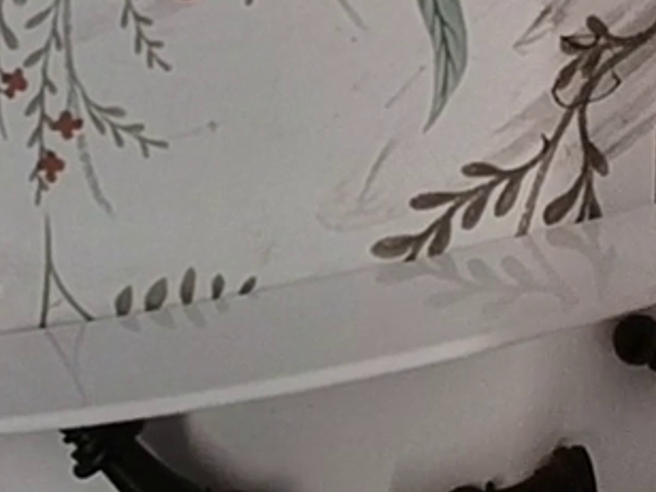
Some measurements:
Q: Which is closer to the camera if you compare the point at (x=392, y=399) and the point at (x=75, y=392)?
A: point at (x=75, y=392)
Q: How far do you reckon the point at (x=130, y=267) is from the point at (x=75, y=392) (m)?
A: 0.03
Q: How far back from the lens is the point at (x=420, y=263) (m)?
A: 0.11
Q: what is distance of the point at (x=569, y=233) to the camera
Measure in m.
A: 0.11
